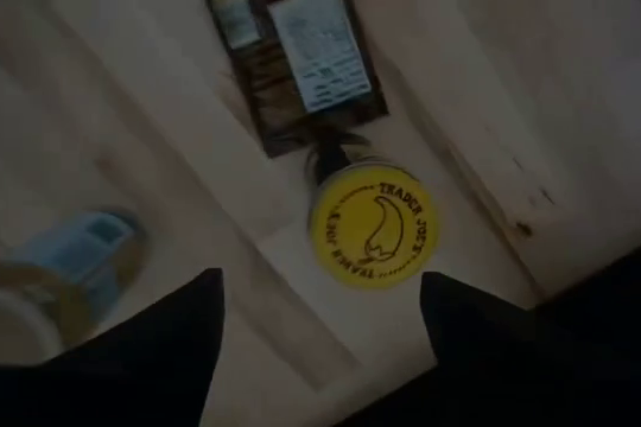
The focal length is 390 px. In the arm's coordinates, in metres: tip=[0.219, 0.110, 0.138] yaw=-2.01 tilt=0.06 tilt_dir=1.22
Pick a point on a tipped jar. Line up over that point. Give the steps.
Tipped jar: pixel (369, 225)
Spot straight below the gripper: (324, 228)
Gap right in the image ≈ 0.017 m
Gap up in the image ≈ 0.001 m
Image right, in the arm's axes = (cos(yaw), sin(yaw)) = (cos(-2.01), sin(-2.01)) = (-0.425, -0.905)
Image up, in the arm's axes = (-sin(yaw), cos(yaw)) = (0.905, -0.425)
Move = gap right × image right + gap up × image up = 0.017 × (-0.425, -0.905) + 0.001 × (0.905, -0.425) = (-0.006, -0.016) m
Goal = tip + move = (0.219, 0.110) + (-0.006, -0.016) = (0.213, 0.094) m
Distance to move = √((-0.006)² + (-0.016)²) = 0.017 m
Lined up to begin with (within 0.02 m)? 0.017 < 0.02, so yes
